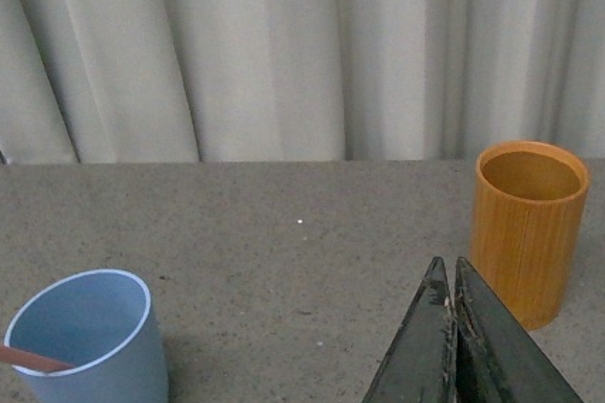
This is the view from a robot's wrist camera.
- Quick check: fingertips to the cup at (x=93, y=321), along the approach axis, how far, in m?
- Around 0.184 meters
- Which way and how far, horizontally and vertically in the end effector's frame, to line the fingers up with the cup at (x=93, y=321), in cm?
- 20.2 centimeters left / 21.5 centimeters down
